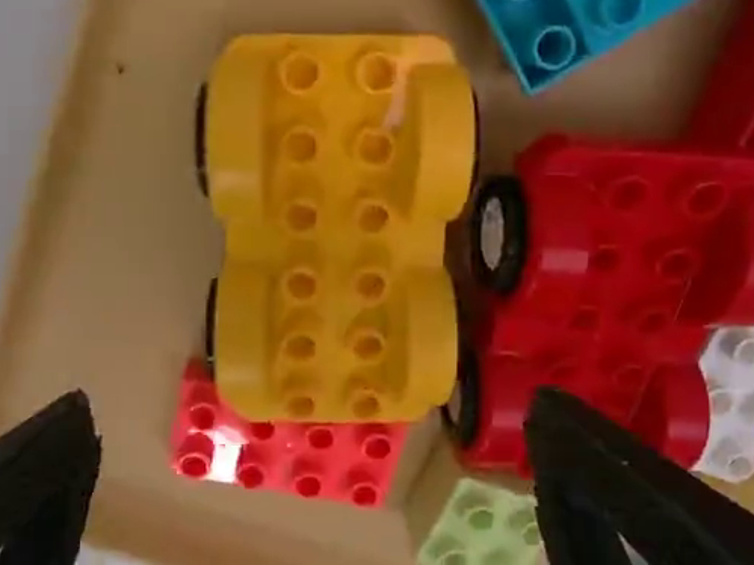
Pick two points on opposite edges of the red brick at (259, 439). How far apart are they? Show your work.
True size ≈ 6.5 cm
Endpoints: (178, 416), (394, 479)
Size in the image = √((394 − 178)² + (479 − 416)²) = 225 px
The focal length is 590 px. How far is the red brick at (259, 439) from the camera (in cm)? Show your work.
Distance = focal length × true size / size in the image = 590 × 6.5 / 225 = 17.0 cm
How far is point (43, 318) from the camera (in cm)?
16.7
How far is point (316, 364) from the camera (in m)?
0.144
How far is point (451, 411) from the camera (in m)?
0.168
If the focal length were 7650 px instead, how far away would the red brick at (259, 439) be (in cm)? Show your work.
Distance = focal length × true size / size in the image = 7650 × 6.5 / 225 = 221.0 cm
